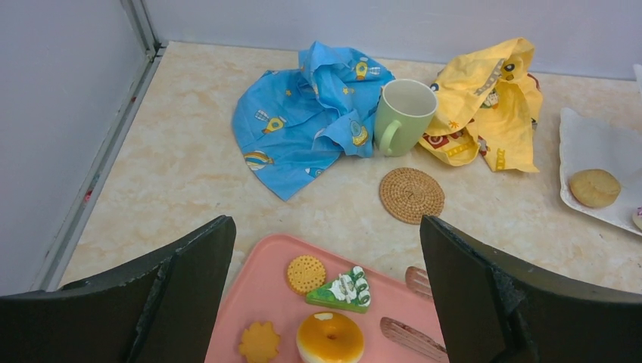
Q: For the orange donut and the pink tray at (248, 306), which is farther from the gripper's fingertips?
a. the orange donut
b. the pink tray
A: b
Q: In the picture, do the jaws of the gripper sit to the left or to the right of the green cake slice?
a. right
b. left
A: b
